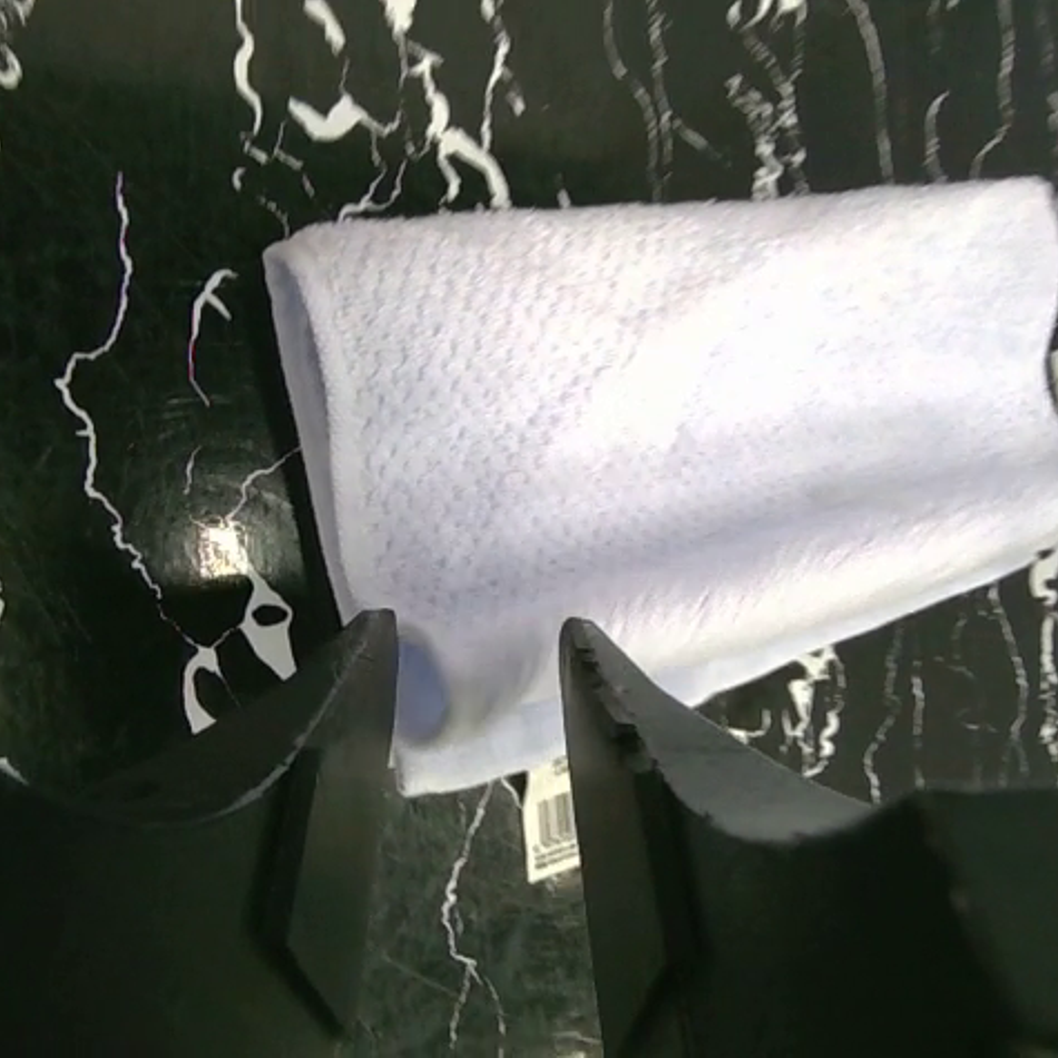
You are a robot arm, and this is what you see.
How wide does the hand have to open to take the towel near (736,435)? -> 117 millimeters.
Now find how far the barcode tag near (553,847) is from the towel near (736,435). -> 112 millimeters.
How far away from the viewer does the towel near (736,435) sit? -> 214 millimeters.
